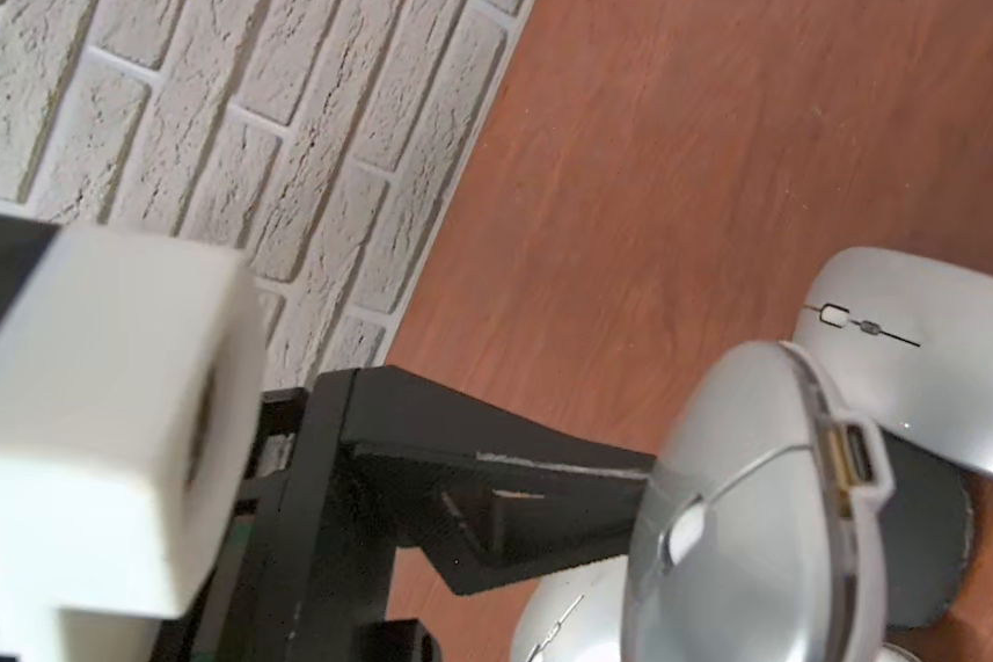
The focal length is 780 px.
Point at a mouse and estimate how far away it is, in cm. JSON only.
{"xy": [981, 368], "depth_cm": 25.1}
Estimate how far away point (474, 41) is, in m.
0.663
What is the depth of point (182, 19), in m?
0.541
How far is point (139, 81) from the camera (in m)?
0.538
